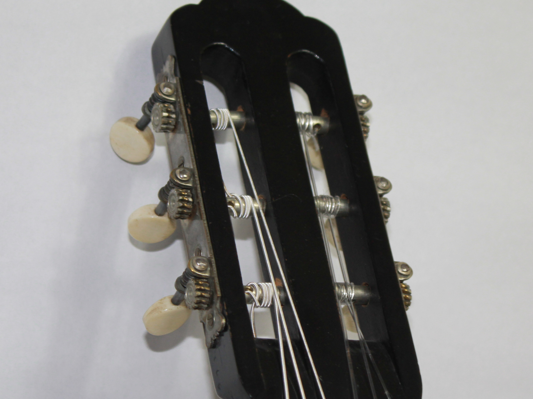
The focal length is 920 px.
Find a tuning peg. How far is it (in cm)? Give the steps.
Position in the image: (182, 298)
Opposite edges: (152, 334), (209, 260)
Apparent size = sqrt((209 - 152)^2 + (334 - 260)^2) = 93 px
Physical size ≈ 2.9 cm
Distance = focal length * physical size / apparent size = 920 * 2.9 / 93 = 28.7 cm
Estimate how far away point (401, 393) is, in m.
0.287
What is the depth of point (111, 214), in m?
0.337
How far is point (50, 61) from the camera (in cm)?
34.0
